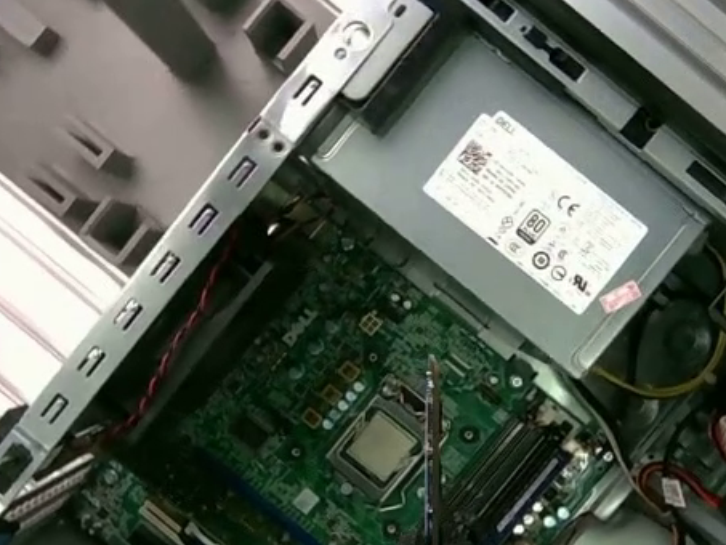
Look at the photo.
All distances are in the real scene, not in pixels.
How much is the distance from pixel (488, 407) to pixel (518, 74)? No need to be exact. Answer: 209 millimeters
What is the distance between the camera and pixel (661, 512)? No need to be exact. Answer: 359 millimeters
Does pixel (374, 415) appear closer to the camera than pixel (518, 74) in this picture? (yes/no) Answer: no
Distance of pixel (287, 196) from the lens? No need to be exact. Answer: 340 millimeters
Can you tell me whether pixel (305, 528) or pixel (606, 186) is closer to the camera? Answer: pixel (606, 186)
How far is pixel (488, 407) from where the picture was taken? No need to be exact. Answer: 379 millimeters
Q: distance between pixel (661, 512) and pixel (305, 528)? No need to be exact. Answer: 214 millimeters
